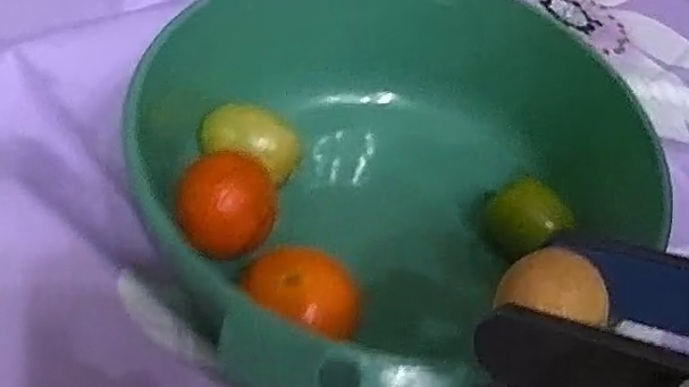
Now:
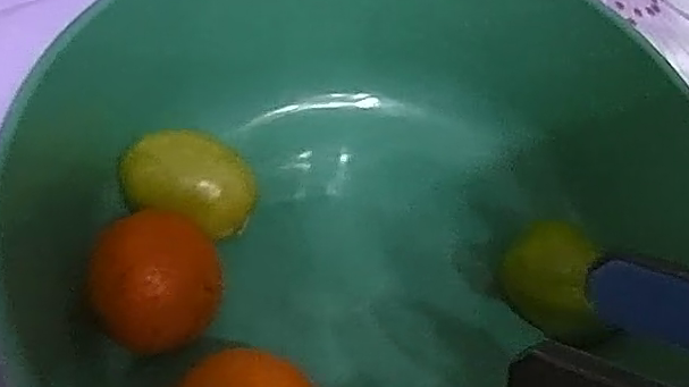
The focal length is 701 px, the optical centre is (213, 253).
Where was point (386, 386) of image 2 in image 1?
[400, 294]
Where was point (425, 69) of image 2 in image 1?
[429, 74]
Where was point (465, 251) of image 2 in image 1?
[459, 206]
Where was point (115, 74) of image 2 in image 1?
[206, 54]
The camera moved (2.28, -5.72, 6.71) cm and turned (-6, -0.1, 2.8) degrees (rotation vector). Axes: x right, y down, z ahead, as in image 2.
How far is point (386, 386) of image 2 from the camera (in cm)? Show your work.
In image 1: (400, 294)
Lens distortion: small
Without the rotation = (400, 294) rotated by (6, 0.1, -2.8) degrees = (401, 211)
Disparity in y = 211 - 386 = -175 px
Pixels from centre = 211 - 253 = -42 px
Depth = (focal length * move down - pixels from centre * move ahead) / disparity = (701 * (-5.72) - (-42) * 6.71) / (-175) = (-4009.72 - (-281.82)) / (-175) = -3727.9 / (-175) = 21.3 cm
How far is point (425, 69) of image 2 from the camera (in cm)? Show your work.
In image 1: (429, 74)
Lens distortion: too large to triangulate
Estimated depth ~ 24.0 cm
